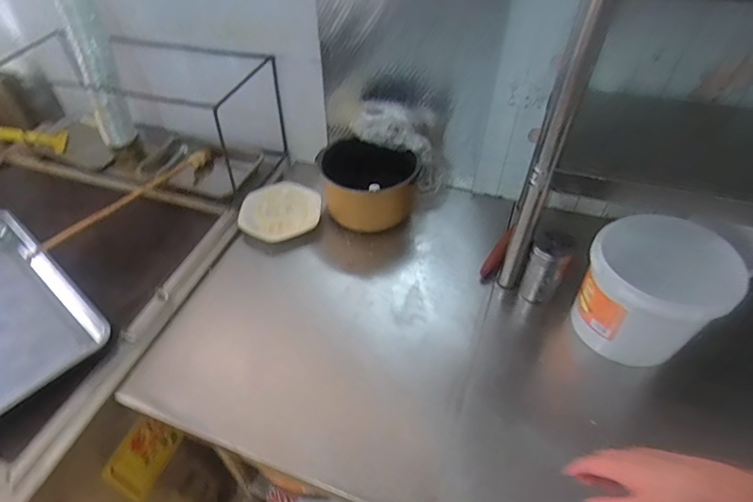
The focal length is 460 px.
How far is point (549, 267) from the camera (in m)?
0.82
